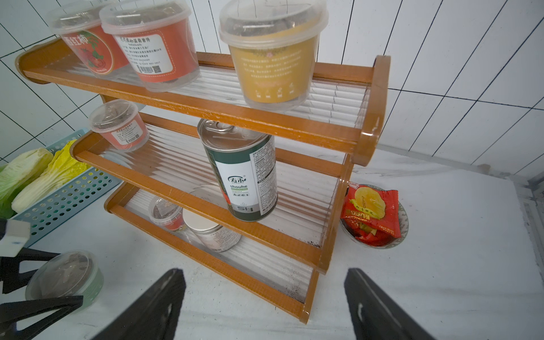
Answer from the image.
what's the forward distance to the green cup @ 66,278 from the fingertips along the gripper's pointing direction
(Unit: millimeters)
119
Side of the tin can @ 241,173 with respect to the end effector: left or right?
left
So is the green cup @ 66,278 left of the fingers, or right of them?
left
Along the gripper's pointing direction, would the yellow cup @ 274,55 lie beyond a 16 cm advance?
No
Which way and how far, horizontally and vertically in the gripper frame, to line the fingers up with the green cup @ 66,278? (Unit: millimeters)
left: 295; down: 173
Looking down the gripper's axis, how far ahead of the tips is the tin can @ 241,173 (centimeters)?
10.3
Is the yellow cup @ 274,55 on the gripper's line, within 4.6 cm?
No
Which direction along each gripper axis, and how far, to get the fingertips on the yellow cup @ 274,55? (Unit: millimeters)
right: 5; up: 95; forward: 86
